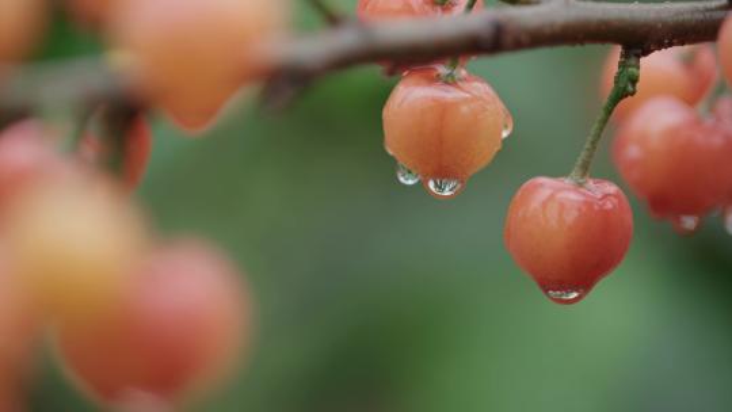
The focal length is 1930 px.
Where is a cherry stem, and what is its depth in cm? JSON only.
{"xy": [607, 109], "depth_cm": 21.8}
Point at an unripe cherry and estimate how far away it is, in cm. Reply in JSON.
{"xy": [163, 330], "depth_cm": 17.5}
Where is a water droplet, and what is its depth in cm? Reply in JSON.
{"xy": [565, 296], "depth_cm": 22.2}
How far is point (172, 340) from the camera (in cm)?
17.7
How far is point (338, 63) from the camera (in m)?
0.17
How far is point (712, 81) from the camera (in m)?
0.25
